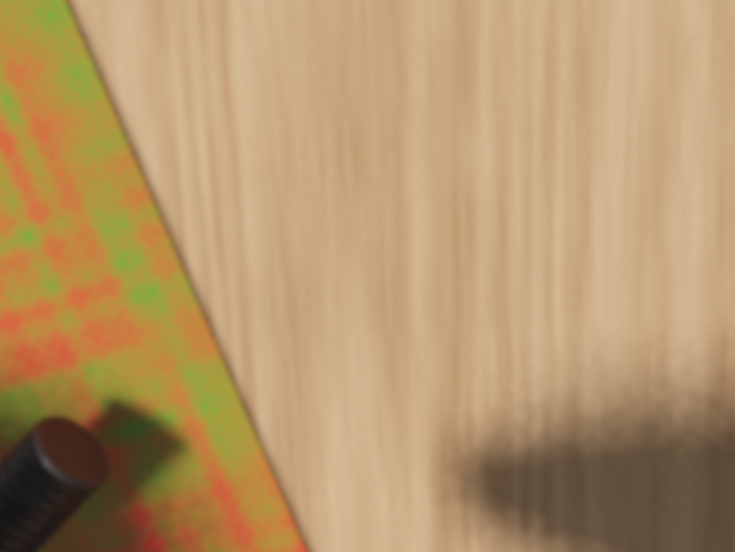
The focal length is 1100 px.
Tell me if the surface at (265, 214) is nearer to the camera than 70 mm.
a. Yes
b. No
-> b
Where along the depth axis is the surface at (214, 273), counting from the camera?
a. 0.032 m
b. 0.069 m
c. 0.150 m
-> c
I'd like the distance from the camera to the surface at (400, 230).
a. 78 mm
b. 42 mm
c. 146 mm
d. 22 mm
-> c
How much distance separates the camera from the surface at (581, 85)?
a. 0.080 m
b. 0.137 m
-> b
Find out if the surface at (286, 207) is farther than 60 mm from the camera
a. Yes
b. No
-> a
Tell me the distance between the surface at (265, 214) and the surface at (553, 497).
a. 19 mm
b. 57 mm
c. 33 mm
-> b
